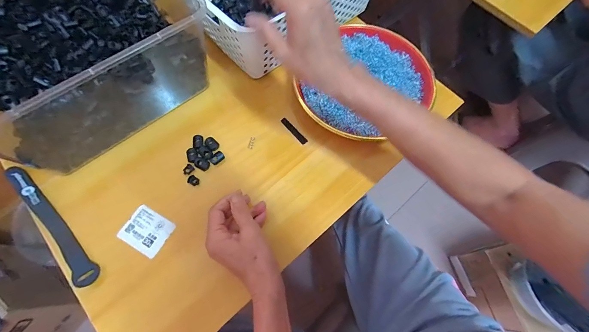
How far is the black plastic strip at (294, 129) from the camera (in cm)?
44.0
